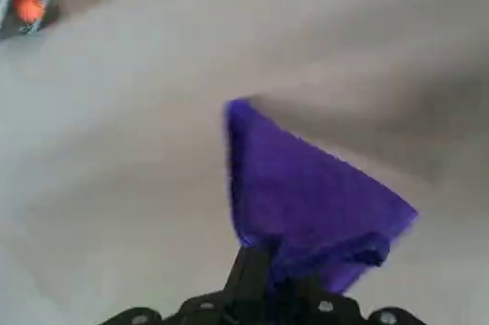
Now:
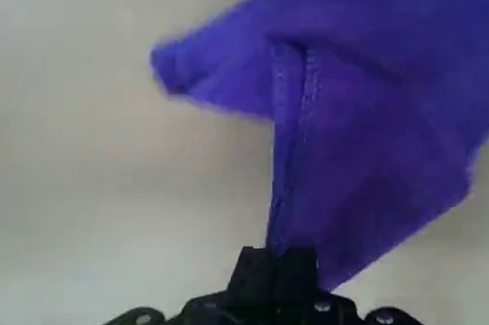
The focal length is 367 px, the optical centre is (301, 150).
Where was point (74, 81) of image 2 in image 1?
[301, 101]
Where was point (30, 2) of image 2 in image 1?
[281, 53]
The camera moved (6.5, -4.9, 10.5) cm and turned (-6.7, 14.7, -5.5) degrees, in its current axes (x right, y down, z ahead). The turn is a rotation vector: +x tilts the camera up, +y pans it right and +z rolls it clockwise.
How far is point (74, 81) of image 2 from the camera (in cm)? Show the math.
Same point in image 1: (301, 101)
Lens distortion: small
Corrected for the turn = (301, 101) rotated by (6.7, -14.7, 5.5) degrees = (211, 49)
Disparity in x = 211 - 74 = 137 px
Pixels from centre = 211 - 301 = -90 px
Depth = (focal length * move right - pixels from centre * move ahead) / disparity = (367 * 6.5 - (-90) * 10.5) / 137 = (2385.5 - (-945)) / 137 = 3330.5 / 137 = 24.3 cm
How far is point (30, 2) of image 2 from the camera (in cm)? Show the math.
Same point in image 1: (281, 53)
Lens distortion: small
Corrected for the turn = (281, 53) rotated by (6.7, -14.7, 5.5) degrees = (193, -7)
Disparity in x = 193 - 30 = 163 px
Pixels from centre = 193 - 301 = -108 px
Depth = (focal length * move right - pixels from centre * move ahead) / disparity = (367 * 6.5 - (-108) * 10.5) / 163 = (2385.5 - (-1134)) / 163 = 3519.5 / 163 = 21.6 cm
